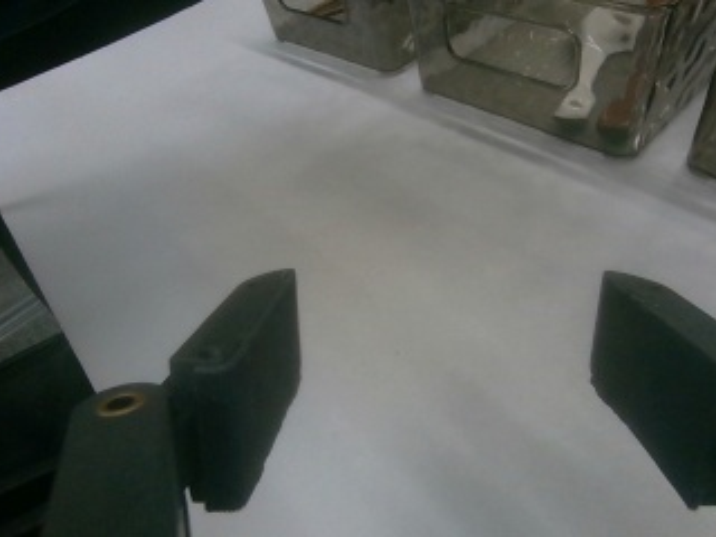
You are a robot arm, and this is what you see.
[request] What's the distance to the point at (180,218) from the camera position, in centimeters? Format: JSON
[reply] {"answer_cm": 29.3}
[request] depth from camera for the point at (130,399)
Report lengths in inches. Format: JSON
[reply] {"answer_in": 2.7}
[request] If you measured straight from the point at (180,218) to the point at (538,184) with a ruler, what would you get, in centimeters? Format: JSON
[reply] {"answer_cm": 20.2}
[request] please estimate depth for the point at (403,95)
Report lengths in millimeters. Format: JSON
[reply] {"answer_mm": 327}
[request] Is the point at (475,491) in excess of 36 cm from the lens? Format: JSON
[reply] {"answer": false}
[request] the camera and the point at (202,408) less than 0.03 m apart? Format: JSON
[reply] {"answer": false}
